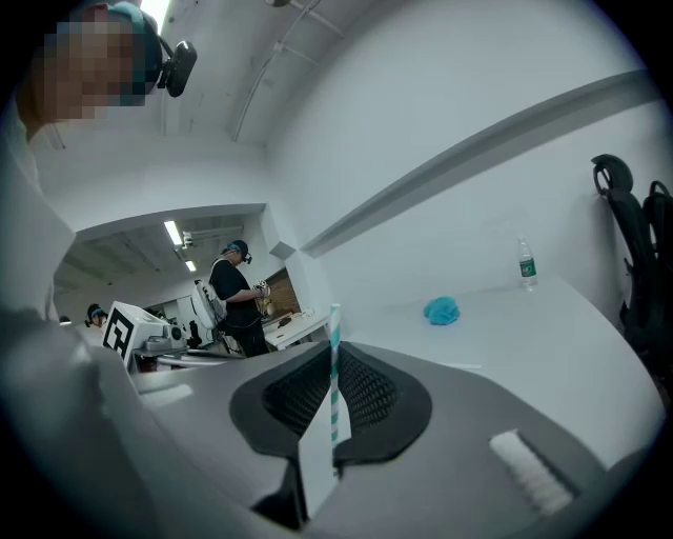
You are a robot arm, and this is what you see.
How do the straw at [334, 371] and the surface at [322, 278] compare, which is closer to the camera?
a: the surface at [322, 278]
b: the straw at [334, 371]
b: the straw at [334, 371]
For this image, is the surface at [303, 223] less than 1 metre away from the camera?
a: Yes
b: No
b: No
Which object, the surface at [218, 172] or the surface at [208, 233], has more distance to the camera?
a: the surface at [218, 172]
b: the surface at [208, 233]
b: the surface at [208, 233]
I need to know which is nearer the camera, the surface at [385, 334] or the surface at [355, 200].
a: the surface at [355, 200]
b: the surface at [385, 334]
b: the surface at [385, 334]
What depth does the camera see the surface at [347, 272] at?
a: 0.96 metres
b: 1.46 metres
b: 1.46 metres
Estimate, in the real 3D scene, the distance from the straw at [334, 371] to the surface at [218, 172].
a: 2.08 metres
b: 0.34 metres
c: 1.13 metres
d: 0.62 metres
a: 2.08 metres
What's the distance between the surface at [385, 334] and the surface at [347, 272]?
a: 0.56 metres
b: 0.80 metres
b: 0.80 metres
